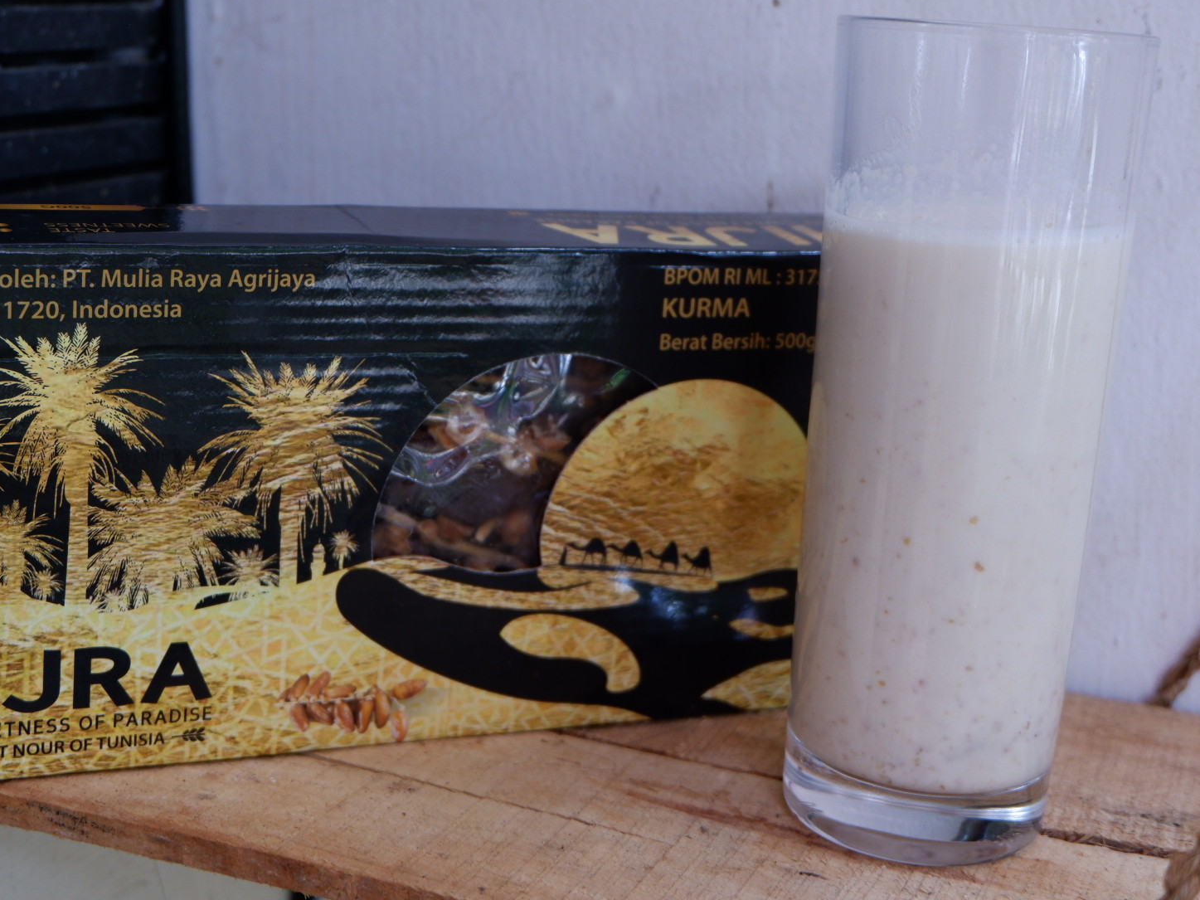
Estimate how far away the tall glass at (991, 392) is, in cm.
36.8
